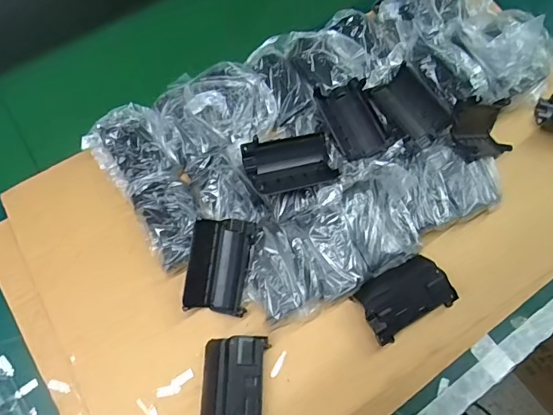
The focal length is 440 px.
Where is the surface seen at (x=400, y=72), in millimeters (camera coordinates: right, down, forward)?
(113, -122, 392)

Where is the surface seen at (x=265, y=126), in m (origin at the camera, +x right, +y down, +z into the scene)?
(-0.009, -0.071, 0.382)

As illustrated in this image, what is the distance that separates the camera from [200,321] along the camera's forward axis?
0.33 meters

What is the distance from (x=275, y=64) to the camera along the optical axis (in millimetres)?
405

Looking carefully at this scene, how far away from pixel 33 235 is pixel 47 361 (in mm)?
102

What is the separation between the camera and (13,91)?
1.457 ft

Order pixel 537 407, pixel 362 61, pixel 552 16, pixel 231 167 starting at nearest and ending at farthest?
pixel 231 167 → pixel 362 61 → pixel 552 16 → pixel 537 407

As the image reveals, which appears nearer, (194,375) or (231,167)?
(194,375)

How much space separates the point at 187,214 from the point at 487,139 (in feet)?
0.90

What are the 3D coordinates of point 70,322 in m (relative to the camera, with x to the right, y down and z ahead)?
(-0.157, 0.088, 0.338)

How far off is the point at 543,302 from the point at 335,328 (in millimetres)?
175

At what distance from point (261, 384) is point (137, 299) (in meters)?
0.12

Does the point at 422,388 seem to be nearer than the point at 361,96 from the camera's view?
Yes

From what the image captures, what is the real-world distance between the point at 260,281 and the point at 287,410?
9.4 centimetres

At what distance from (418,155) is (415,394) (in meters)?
0.19

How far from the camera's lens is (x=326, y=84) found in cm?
39.5

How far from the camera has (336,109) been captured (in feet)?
1.27

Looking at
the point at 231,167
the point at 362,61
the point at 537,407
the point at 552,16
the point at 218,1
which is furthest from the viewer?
the point at 537,407

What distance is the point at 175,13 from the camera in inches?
18.85

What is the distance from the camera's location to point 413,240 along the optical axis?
341 millimetres

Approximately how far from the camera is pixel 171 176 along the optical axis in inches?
14.24

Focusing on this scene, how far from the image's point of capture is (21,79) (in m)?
0.45

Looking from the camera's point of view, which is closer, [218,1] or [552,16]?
[218,1]
